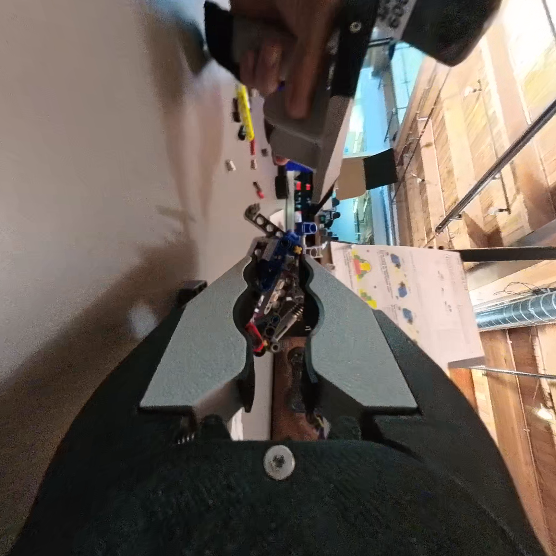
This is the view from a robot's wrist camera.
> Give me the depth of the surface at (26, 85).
roughly 7.9cm
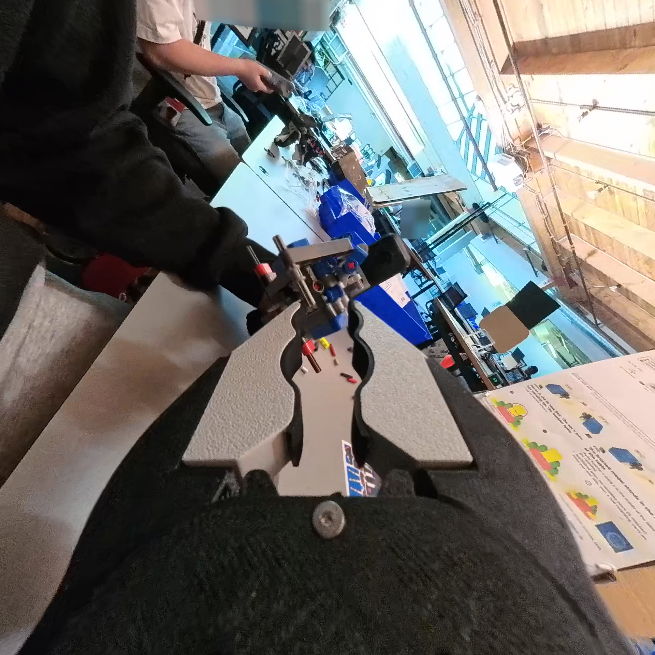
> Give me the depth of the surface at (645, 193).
roughly 364.1cm
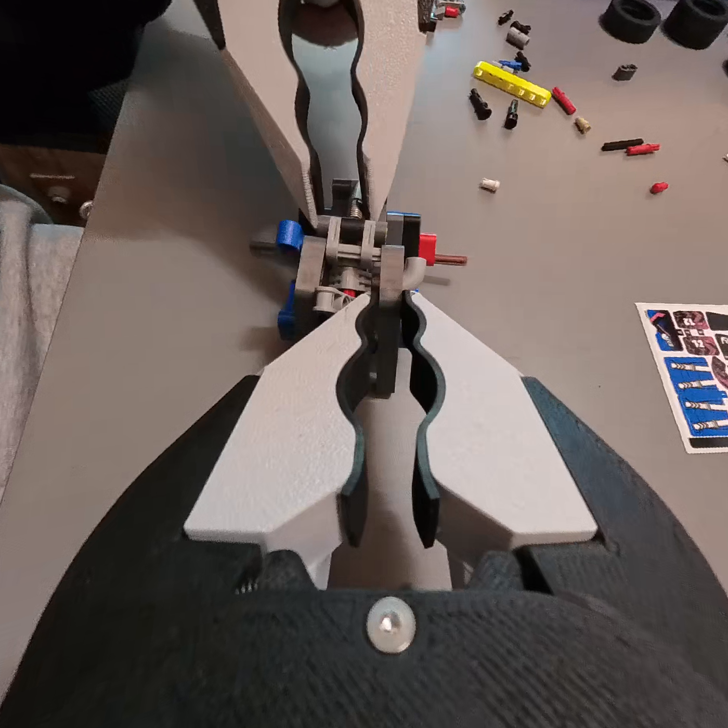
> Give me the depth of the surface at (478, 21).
roughly 29.7cm
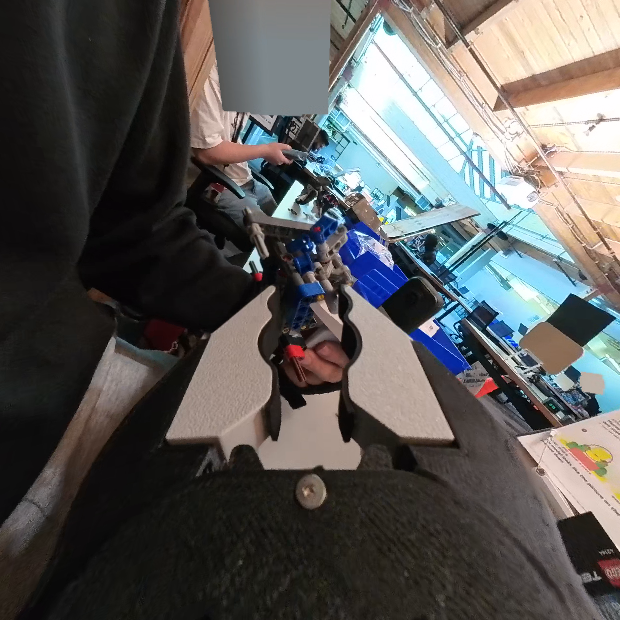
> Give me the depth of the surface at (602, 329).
roughly 150.5cm
